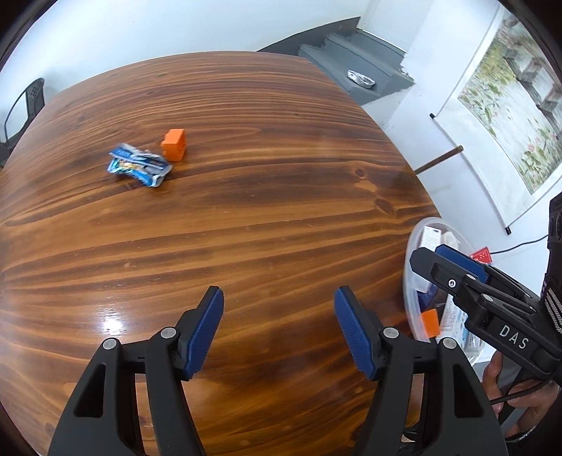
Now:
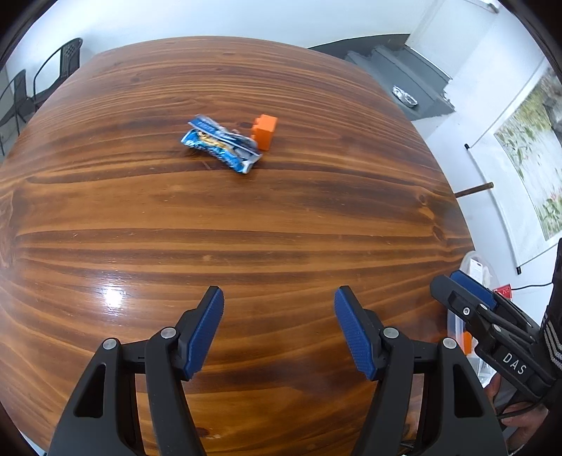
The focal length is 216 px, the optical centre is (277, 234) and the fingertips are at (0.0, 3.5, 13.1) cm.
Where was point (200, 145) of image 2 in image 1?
[120, 170]
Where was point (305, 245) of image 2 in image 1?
[210, 241]
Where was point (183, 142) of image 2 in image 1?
[109, 171]
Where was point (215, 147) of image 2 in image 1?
[130, 169]
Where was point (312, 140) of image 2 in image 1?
[229, 140]
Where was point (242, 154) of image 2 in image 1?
[152, 170]
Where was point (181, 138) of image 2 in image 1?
[107, 167]
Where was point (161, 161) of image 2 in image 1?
[96, 190]
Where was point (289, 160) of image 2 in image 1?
[202, 164]
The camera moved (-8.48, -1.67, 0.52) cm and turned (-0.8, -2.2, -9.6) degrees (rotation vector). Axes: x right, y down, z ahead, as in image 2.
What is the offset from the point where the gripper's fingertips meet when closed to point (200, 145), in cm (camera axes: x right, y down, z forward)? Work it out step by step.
In image 1: (120, 170)
Lens distortion: too large to triangulate
Depth by eye ~ 20.1 cm
Right of the camera ~ -8.0 cm
Down from the camera ~ -9.3 cm
From the fingertips = (right, down, depth) - fingertips = (-8.0, -9.3, 20.1) - (0.0, 3.5, 13.1) = (-8.0, -12.8, 7.0) cm
Between the fingers? no
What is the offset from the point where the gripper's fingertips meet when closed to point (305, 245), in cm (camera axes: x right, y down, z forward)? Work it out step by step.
In image 1: (210, 241)
Lens distortion: small
Corrected for the turn = (210, 241) rotated by (0.8, 2.2, 9.6) degrees = (219, 227)
Parallax in x = 219 - 305 = -86 px
Pixels from centre = 219 - 277 = -58 px
Depth = (focal length * move right - pixels from centre * move ahead) / parallax = (216 * (-8.48) - (-58) * 0.52) / (-86) = (-1831.68 - (-30.16)) / (-86) = -1801.52 / (-86) = 20.9 cm
Right of the camera = (x - centre x) * depth / focal length = (305 - 277) * 20.9 / 216 = 2.7 cm
Down from the camera = (y - centre y) * depth / focal length = (245 - 234) * 20.9 / 216 = 1.1 cm
From the fingertips = (right, down, depth) - fingertips = (2.7, 1.1, 20.9) - (0.0, 3.5, 13.1) = (2.7, -2.4, 7.8) cm
Between the fingers? no
